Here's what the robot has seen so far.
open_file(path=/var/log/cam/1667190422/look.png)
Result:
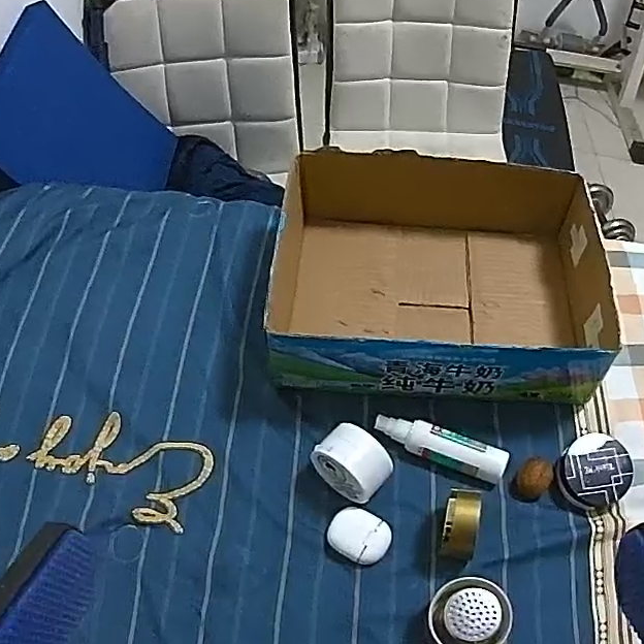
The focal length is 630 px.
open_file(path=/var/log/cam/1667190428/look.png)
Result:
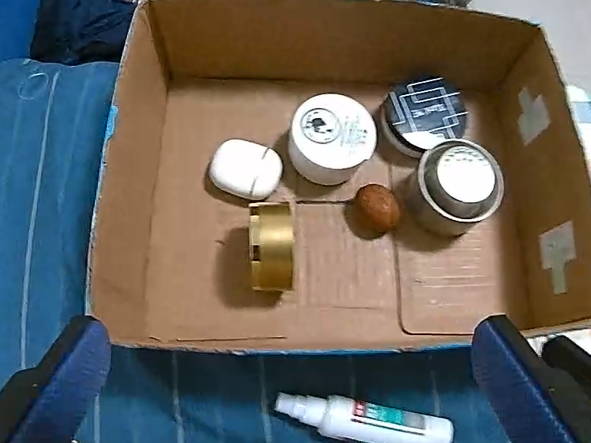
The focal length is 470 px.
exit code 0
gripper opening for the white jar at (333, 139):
7.4 cm
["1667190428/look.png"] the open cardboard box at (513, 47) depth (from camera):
35.9 cm
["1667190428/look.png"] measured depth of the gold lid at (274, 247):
30.6 cm
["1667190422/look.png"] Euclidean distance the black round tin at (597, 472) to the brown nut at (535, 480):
6.0 cm
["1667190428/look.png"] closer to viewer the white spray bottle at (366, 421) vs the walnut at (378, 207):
the white spray bottle
